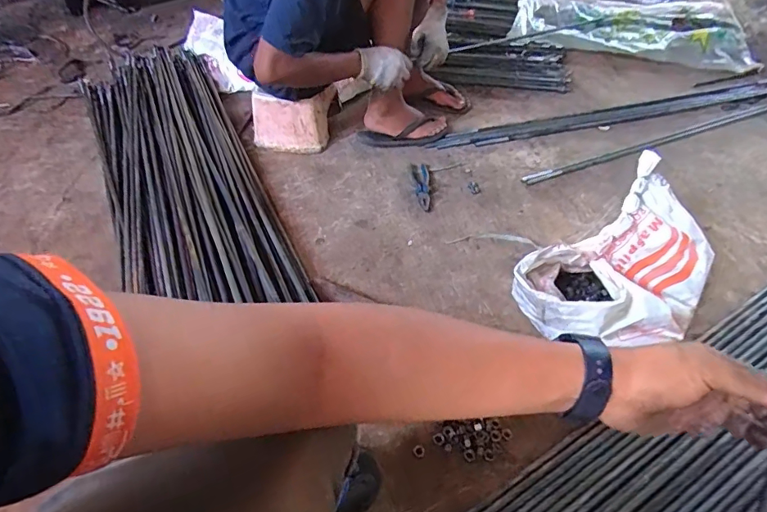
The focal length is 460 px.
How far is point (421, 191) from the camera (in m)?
1.153
